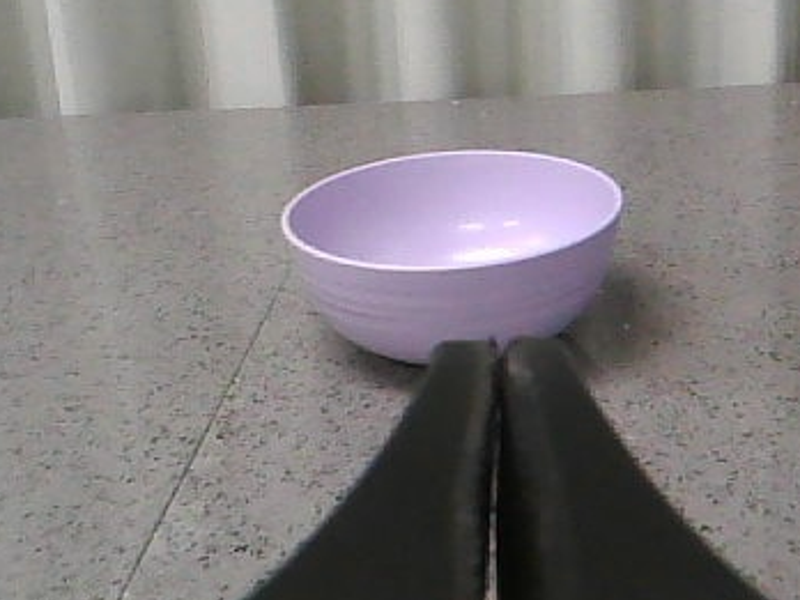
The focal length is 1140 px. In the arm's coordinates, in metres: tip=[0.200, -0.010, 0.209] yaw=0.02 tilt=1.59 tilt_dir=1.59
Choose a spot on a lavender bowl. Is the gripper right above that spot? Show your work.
Lavender bowl: pixel (428, 249)
Where the gripper would land: below the picture
Offset right in the picture ~ -0.039 m
Offset up in the picture ~ 0.345 m
Picture right, in the arm's axes = (cos(yaw), sin(yaw)) = (cos(0.02), sin(0.02)) = (1.000, 0.020)
Picture up, in the arm's axes = (-sin(yaw), cos(yaw)) = (-0.020, 1.000)
Move = offset right * picture right + offset up * picture up = -0.039 * (1.000, 0.020) + 0.345 * (-0.020, 1.000) = (-0.046, 0.344) m
Goal = tip + move = (0.200, -0.010) + (-0.046, 0.344) = (0.154, 0.334) m
Distance to move = sqrt((-0.046)**2 + 0.344**2) = 0.347 m
Lined up (within 0.02 m)? 0.347 >= 0.02, so no
